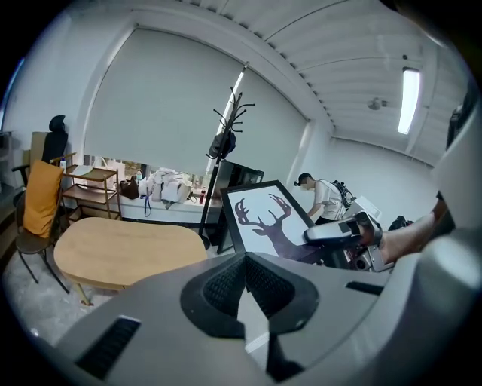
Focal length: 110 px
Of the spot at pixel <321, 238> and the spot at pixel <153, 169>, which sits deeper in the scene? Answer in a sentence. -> Measured from the camera, the farther of the spot at pixel <321, 238> and the spot at pixel <153, 169> is the spot at pixel <153, 169>.
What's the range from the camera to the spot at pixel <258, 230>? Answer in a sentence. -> Looking through the camera, the spot at pixel <258, 230> is about 168 millimetres away.
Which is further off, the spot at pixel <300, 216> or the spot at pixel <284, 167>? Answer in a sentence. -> Of the spot at pixel <300, 216> and the spot at pixel <284, 167>, the one sitting further away is the spot at pixel <284, 167>.
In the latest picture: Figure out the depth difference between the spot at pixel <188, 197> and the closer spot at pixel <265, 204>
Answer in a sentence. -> How much farther the spot at pixel <188, 197> is than the spot at pixel <265, 204> from the camera: 1283 millimetres.
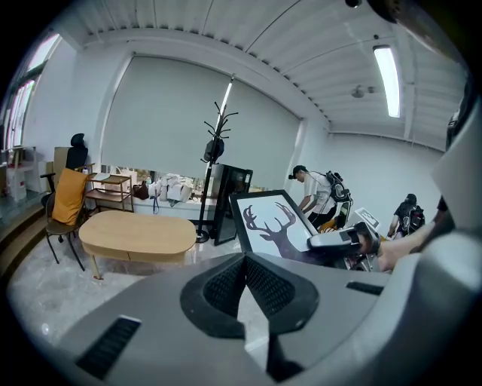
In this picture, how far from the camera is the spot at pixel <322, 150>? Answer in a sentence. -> The z-distance from the camera to the spot at pixel <322, 150> is 2459 millimetres.
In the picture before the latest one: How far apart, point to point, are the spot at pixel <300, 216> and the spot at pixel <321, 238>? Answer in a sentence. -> As the crow flies, the spot at pixel <300, 216> to the spot at pixel <321, 238> is 59 millimetres.
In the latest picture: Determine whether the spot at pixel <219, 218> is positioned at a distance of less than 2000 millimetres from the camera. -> Yes
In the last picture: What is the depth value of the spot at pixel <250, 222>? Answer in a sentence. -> In camera coordinates, the spot at pixel <250, 222> has a depth of 193 millimetres.
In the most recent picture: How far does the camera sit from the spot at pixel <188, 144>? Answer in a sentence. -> From the lens, the spot at pixel <188, 144> is about 1516 millimetres away.
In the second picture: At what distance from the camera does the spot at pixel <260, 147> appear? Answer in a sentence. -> The spot at pixel <260, 147> lies at roughly 1979 millimetres from the camera.
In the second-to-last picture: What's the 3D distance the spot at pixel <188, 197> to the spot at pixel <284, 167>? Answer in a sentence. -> In the real scene, the spot at pixel <188, 197> and the spot at pixel <284, 167> are separated by 1878 millimetres, point to point.
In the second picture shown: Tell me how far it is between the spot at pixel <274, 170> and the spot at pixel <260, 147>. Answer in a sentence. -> The Euclidean distance from the spot at pixel <274, 170> to the spot at pixel <260, 147> measures 576 millimetres.
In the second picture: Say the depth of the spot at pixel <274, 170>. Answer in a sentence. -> Relative to the camera, the spot at pixel <274, 170> sits at a depth of 2277 millimetres.
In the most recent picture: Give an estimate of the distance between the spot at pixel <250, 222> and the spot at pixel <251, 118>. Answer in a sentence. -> The spot at pixel <251, 118> lies at a distance from the spot at pixel <250, 222> of about 2059 millimetres.
